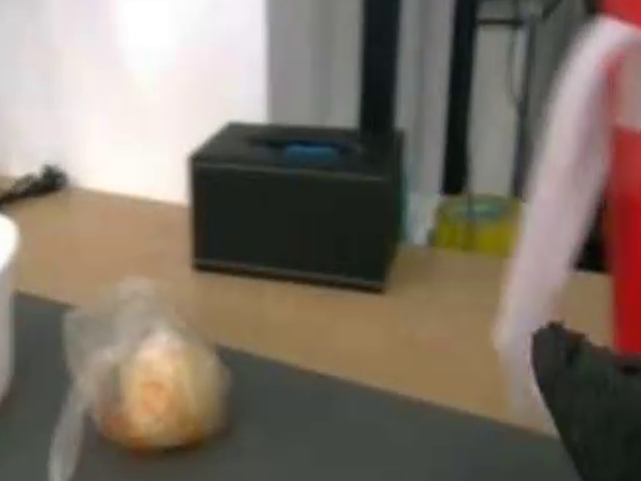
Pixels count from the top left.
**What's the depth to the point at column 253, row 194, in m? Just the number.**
0.724

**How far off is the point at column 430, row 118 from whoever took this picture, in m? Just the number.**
1.479

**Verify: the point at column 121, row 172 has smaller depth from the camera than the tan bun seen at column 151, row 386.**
no

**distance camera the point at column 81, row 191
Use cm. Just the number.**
97.8

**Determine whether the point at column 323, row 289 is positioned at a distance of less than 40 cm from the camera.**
no

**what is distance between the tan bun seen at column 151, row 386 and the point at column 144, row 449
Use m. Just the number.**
0.037

